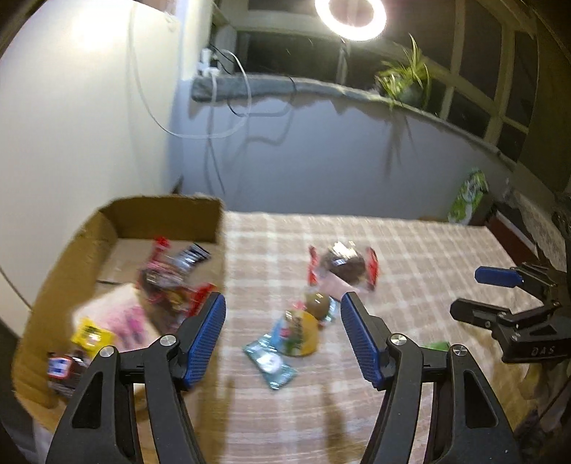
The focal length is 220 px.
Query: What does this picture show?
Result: Black robot grippers are around a light table holding several small colourful items, with an open box of packages on the left and windows in the background.
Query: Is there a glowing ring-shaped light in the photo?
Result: Yes, a bright ring-shaped light glows near the top.
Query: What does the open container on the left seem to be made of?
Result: Brown cardboard
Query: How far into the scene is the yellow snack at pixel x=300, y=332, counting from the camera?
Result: Roughly 18.0 cm from the viewpoint.
